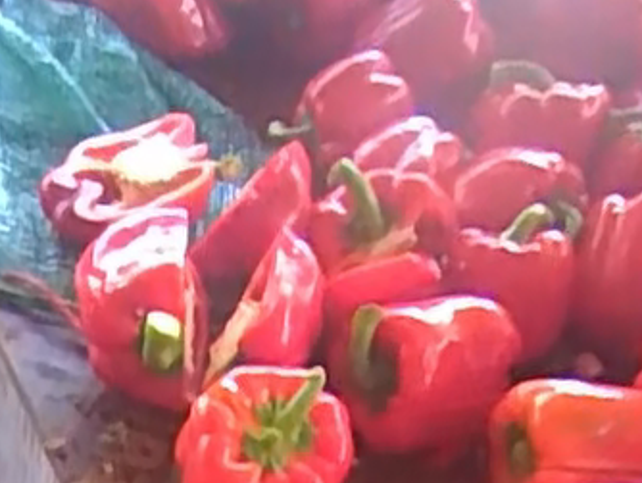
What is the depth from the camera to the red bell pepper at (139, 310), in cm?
68.7
